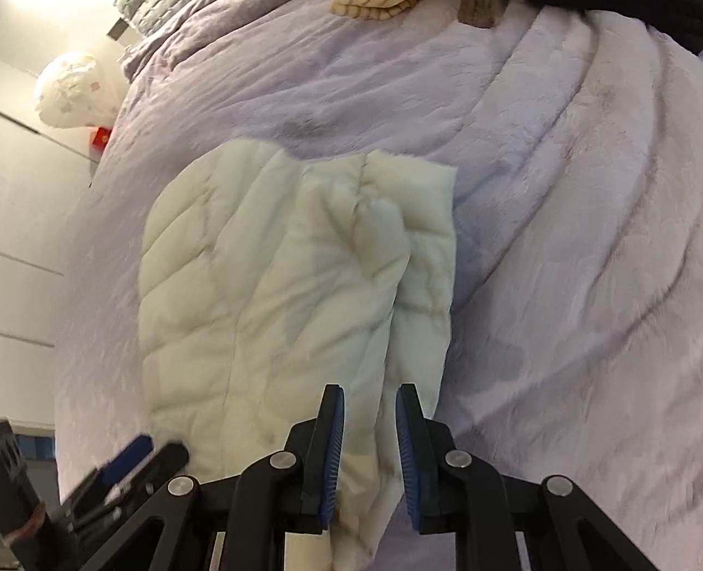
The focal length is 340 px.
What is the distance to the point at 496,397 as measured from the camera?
18.3 cm

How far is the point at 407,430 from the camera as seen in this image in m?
0.083

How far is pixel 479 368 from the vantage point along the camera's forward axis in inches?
7.59

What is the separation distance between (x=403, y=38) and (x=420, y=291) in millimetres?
322

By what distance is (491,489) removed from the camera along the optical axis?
0.186ft

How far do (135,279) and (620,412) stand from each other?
0.536 metres

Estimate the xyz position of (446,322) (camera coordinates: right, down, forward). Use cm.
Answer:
(4.9, 1.9, 17.0)

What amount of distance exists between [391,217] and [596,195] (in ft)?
0.440

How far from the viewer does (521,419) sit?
0.170m

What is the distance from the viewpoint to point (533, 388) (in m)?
0.172

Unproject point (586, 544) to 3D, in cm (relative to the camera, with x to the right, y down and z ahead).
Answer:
(4.7, 5.1, 4.0)

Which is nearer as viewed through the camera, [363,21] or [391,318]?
[391,318]

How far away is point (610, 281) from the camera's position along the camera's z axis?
157mm

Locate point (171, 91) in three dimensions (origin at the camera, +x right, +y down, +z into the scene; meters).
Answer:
(-0.466, -0.508, 0.676)

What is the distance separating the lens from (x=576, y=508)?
46 mm

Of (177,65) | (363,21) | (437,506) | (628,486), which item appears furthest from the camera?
(177,65)

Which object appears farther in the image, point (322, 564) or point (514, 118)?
point (514, 118)

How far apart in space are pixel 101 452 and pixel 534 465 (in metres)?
0.543

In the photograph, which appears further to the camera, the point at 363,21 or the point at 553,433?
the point at 363,21

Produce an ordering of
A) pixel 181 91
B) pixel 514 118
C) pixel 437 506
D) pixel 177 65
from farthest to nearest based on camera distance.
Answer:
pixel 177 65, pixel 181 91, pixel 514 118, pixel 437 506

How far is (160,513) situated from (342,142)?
31.5 cm

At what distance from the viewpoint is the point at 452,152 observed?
243mm
